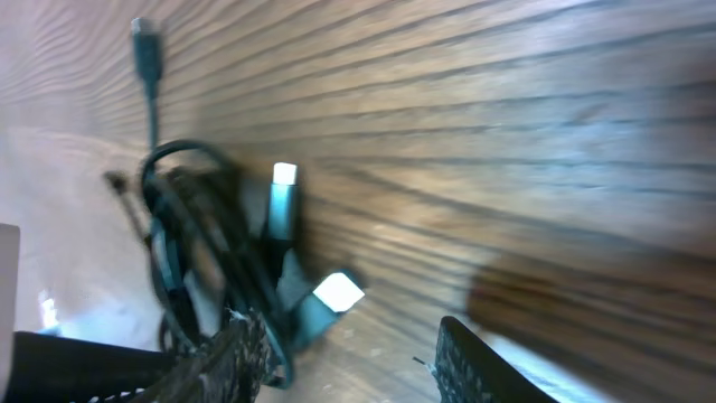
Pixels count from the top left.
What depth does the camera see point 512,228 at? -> approximately 8.8 cm
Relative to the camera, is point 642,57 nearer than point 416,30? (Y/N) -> Y
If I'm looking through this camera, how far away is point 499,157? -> approximately 8.7 cm
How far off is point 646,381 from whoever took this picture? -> approximately 7.6 cm
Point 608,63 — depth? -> approximately 7.0 cm
